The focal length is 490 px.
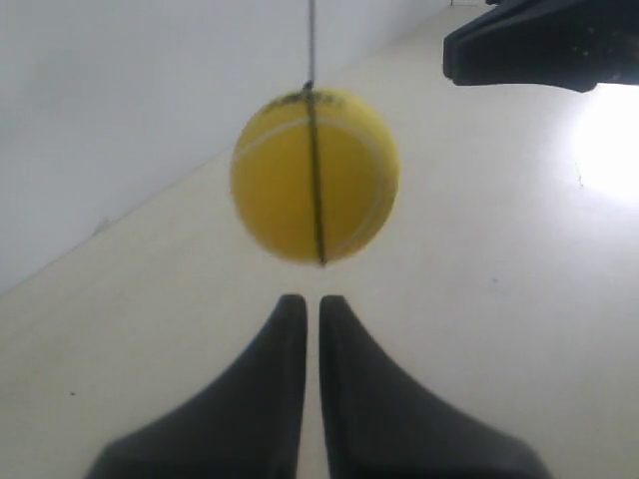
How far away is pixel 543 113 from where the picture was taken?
62.4 centimetres

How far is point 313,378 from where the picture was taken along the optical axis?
0.099 metres

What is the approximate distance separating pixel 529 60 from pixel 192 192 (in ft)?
1.418

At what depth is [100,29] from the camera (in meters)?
0.432

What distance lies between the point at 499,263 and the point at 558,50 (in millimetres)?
254

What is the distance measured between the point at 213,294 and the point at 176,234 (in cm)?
10.8

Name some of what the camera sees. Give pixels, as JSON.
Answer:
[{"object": "thin dark string", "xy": [311, 40]}, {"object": "ball", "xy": [315, 175]}]

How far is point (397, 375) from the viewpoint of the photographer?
0.077 metres

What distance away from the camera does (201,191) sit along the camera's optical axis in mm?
554

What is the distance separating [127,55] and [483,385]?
41.1cm

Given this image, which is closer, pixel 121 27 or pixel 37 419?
pixel 37 419

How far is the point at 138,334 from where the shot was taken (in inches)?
15.00

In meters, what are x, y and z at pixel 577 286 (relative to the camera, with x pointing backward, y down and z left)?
(-0.375, 0.053, -0.196)

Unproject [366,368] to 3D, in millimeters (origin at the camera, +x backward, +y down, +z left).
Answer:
(-78, 24, -8)

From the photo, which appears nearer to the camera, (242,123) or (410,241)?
(410,241)

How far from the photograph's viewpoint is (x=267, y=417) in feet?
0.210

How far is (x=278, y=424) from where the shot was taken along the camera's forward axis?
0.203 feet

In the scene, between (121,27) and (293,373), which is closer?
(293,373)
